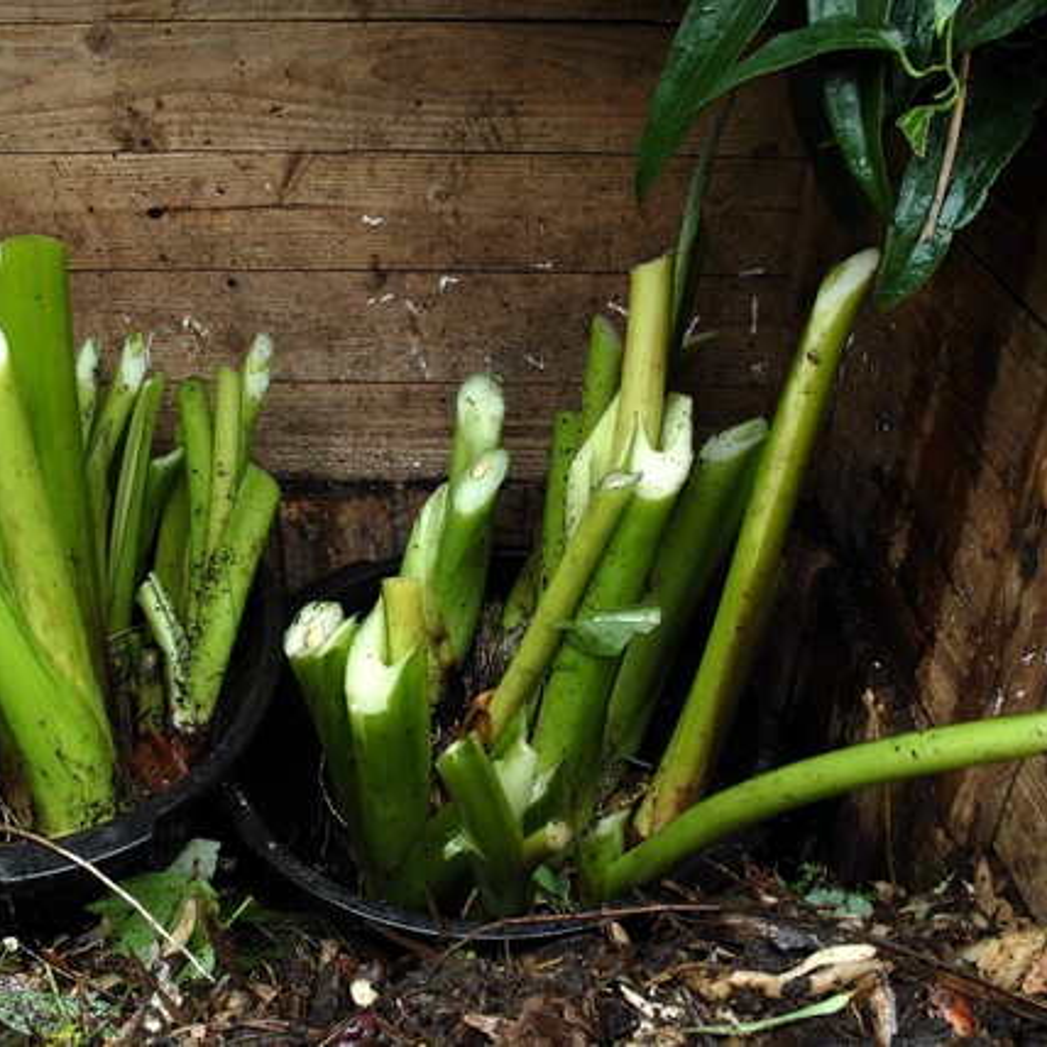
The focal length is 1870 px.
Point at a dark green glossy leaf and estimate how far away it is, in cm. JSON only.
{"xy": [965, 179], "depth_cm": 113.4}
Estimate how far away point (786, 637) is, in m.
1.627
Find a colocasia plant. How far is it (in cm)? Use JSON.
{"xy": [593, 637], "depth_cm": 128.4}
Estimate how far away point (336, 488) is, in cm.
173.0
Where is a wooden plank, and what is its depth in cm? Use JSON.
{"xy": [299, 89], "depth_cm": 151.8}
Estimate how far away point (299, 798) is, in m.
1.557
